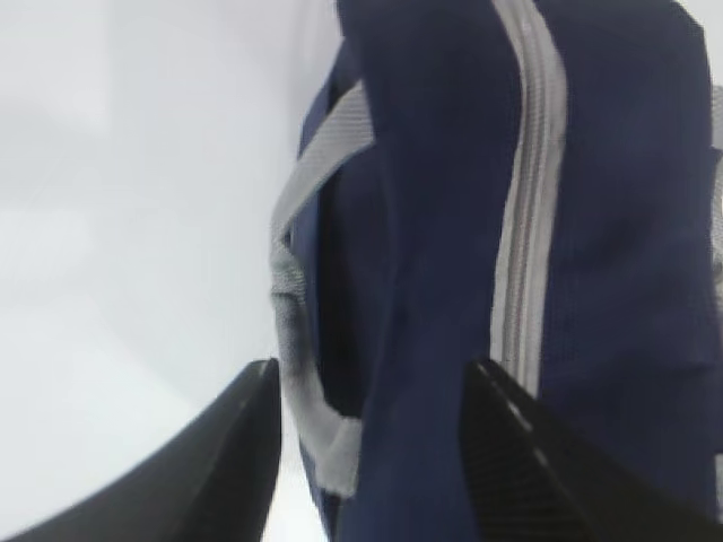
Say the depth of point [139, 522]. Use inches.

2.5 in

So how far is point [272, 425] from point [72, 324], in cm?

31.2 cm

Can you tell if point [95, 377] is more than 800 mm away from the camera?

no

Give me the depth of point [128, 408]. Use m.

0.366 m

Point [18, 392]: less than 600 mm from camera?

yes

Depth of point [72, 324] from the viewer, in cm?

36.9 cm

